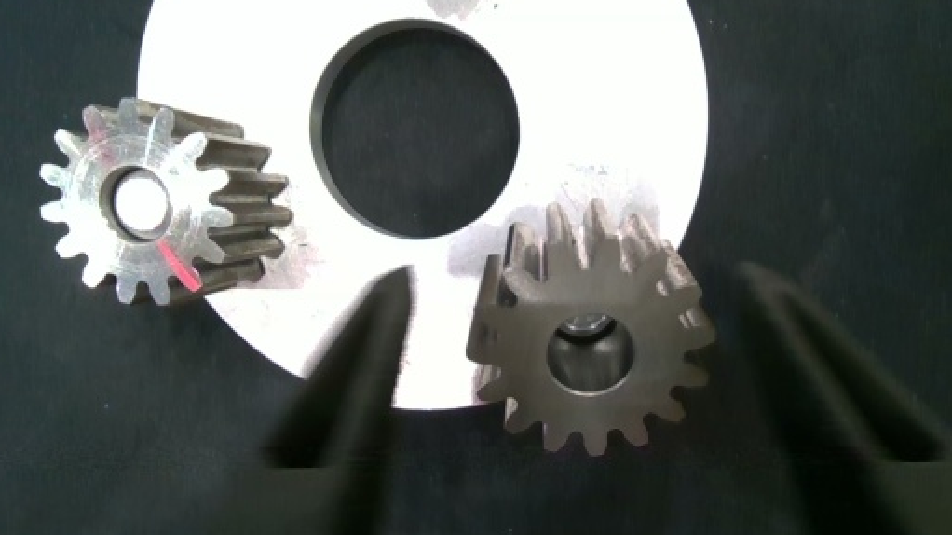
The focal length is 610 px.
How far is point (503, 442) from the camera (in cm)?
16.3
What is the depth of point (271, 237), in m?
0.143
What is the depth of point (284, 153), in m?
0.144
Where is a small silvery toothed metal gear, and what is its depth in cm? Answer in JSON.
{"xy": [166, 209], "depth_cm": 12.2}
